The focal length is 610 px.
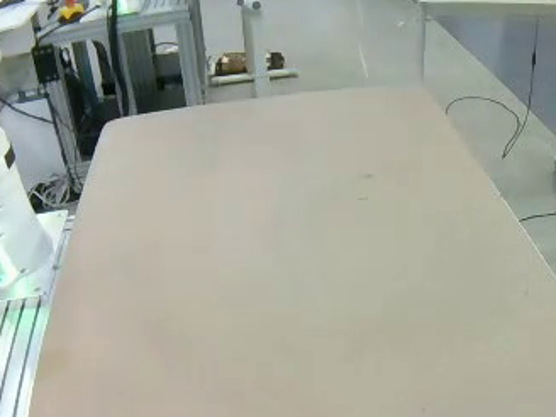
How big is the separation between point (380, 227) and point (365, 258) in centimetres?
6.5

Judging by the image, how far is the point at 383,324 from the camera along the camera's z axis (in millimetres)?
630

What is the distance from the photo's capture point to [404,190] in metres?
0.84

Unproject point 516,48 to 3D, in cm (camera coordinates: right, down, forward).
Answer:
(150.7, -107.7, 365.4)

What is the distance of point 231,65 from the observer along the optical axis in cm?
348.1

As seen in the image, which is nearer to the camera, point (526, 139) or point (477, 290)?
point (477, 290)

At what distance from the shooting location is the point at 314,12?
4.49 metres

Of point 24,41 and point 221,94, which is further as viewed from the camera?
point 221,94

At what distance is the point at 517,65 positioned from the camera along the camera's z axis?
11.159 ft

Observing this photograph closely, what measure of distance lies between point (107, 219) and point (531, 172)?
2.05 m

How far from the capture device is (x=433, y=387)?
21.75 inches

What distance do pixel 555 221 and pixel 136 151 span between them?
1.76m

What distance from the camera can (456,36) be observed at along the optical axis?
3.86 meters

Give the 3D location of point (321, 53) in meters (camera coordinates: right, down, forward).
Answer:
(0.250, -0.975, 3.734)

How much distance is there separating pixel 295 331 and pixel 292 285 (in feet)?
0.24

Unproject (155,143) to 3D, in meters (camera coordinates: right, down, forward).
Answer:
(-0.213, -0.114, 1.033)

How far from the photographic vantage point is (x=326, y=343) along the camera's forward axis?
2.031 ft

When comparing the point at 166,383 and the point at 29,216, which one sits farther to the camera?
the point at 29,216

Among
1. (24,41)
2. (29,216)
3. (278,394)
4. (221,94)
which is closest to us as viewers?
(278,394)

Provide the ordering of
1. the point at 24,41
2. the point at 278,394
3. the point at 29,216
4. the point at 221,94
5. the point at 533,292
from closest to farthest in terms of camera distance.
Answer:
the point at 278,394
the point at 533,292
the point at 29,216
the point at 24,41
the point at 221,94

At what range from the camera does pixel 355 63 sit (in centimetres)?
357.5

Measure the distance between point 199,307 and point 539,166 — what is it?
2.18 m

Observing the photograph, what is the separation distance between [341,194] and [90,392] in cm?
43.2
